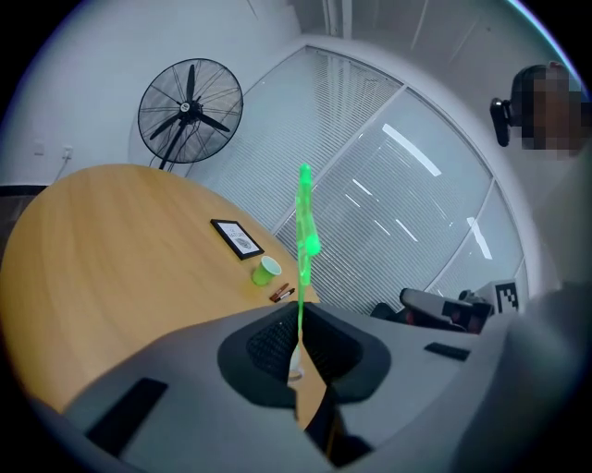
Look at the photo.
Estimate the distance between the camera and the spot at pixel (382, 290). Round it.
0.83 m
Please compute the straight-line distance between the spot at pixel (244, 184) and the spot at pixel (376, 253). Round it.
1.04 m
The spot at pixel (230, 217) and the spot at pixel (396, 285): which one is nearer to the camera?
The spot at pixel (230, 217)
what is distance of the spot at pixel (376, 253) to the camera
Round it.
0.83 m
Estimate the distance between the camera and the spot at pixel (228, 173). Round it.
1.00 m
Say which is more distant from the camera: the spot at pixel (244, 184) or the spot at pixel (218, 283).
The spot at pixel (244, 184)
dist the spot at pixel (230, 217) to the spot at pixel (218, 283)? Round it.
0.40 m
